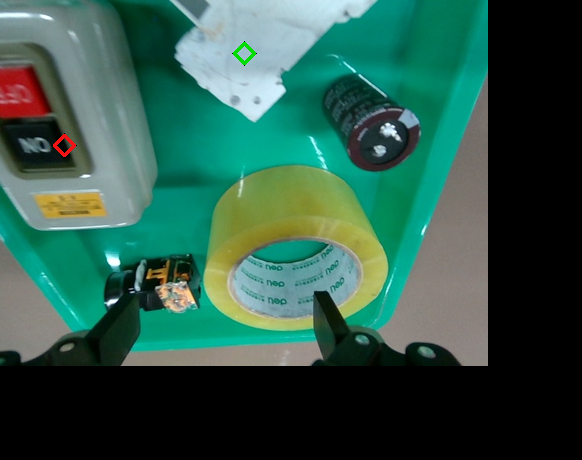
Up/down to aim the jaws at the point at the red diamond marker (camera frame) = up
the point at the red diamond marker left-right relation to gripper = left
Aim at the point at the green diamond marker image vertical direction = up
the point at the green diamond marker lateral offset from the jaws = 1.0 centimetres right
